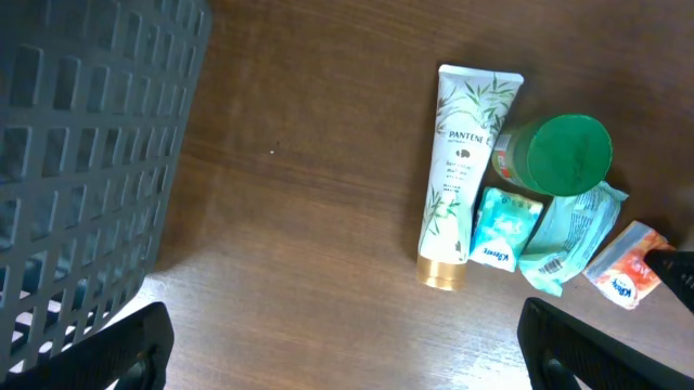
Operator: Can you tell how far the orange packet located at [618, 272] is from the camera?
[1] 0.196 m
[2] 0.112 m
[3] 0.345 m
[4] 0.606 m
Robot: 3
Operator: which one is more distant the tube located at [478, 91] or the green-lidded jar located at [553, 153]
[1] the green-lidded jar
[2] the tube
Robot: 2
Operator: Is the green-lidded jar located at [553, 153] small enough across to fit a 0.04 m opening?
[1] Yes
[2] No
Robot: 2
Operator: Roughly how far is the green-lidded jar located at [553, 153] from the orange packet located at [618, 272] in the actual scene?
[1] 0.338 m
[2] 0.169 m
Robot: 2
